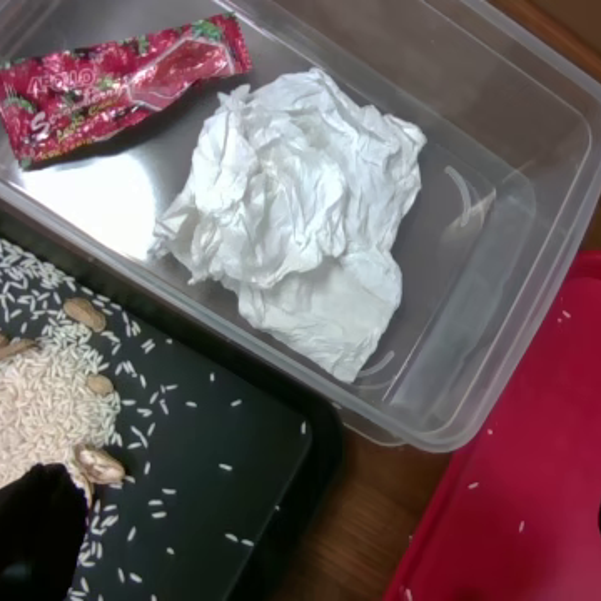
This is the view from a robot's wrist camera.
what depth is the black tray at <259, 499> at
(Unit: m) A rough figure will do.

About 0.29 m.

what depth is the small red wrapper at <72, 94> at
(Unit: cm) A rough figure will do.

29 cm.

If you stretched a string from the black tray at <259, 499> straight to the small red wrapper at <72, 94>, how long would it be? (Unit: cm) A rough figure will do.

Somewhere around 24 cm.

